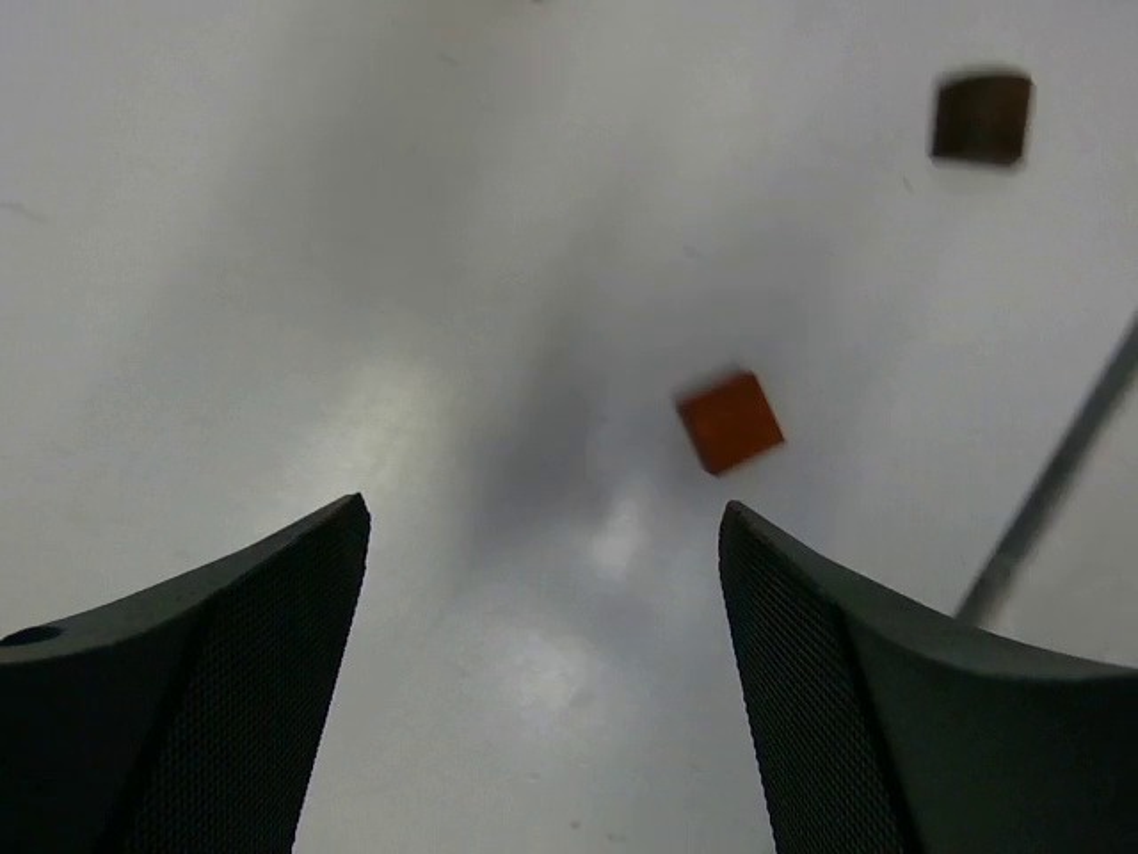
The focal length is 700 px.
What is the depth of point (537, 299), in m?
0.258
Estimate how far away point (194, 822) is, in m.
0.082
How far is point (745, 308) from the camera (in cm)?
26.3
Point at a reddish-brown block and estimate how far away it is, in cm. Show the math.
Pixel: (729, 418)
Edge pixels: (693, 440), (767, 403)
Span in pixels = √((767 - 693)² + (440 - 403)²) = 83 px
Actual span ≈ 3.0 cm
Distance from the camera = focal length · actual span / span in pixels = 700 · 3.0 / 83 = 25.3 cm
